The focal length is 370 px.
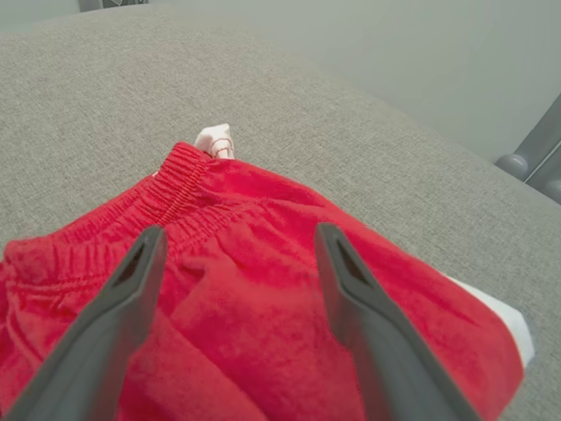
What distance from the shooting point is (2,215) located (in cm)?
17.1

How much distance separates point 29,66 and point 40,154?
119 mm

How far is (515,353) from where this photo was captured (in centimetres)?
13.0

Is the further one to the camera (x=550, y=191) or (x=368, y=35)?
(x=368, y=35)

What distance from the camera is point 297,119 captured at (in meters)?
0.274

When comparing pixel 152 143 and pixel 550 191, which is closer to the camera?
pixel 152 143

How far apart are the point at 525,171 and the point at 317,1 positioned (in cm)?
41.8

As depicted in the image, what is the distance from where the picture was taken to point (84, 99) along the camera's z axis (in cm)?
24.6

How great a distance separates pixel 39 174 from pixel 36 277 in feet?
0.334

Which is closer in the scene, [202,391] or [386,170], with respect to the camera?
[202,391]

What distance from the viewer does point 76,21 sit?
348mm

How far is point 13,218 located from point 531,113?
0.590m

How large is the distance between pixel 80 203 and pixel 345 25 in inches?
23.15

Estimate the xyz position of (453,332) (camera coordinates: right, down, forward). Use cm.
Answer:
(5.2, 3.8, 12.3)

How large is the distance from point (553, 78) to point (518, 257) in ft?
1.263

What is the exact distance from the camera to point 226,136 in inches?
7.44

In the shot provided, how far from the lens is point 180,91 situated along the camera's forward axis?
0.271 metres

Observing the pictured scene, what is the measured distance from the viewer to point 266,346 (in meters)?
0.101

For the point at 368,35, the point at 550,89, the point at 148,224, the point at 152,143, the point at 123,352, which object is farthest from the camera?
the point at 368,35

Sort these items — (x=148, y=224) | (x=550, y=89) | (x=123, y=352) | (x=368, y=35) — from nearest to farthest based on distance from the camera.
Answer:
(x=123, y=352)
(x=148, y=224)
(x=550, y=89)
(x=368, y=35)

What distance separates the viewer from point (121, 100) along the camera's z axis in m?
0.250

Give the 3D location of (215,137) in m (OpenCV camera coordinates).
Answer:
(-0.032, -0.037, 0.186)

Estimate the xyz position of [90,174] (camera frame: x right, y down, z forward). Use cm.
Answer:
(-10.6, -2.0, 19.9)
